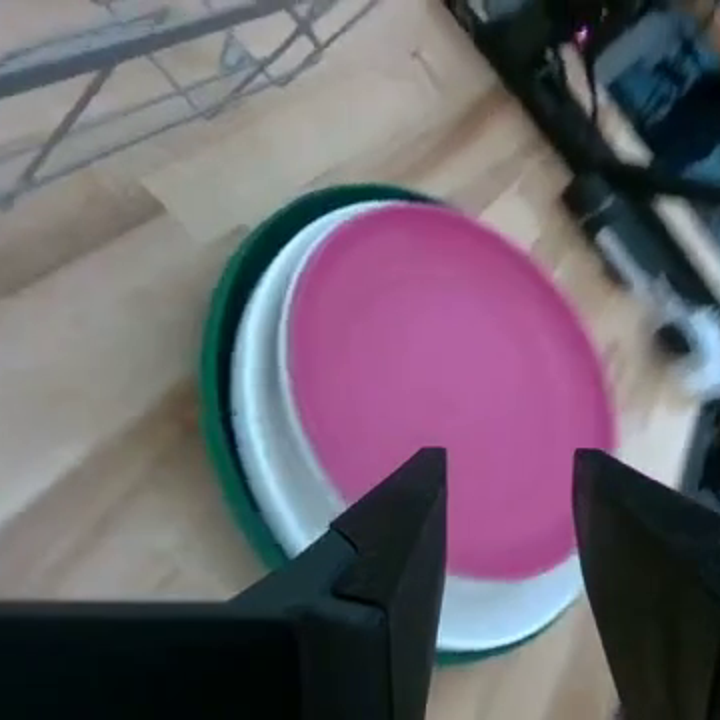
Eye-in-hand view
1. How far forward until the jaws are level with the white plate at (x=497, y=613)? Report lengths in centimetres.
Still 13.6 centimetres.
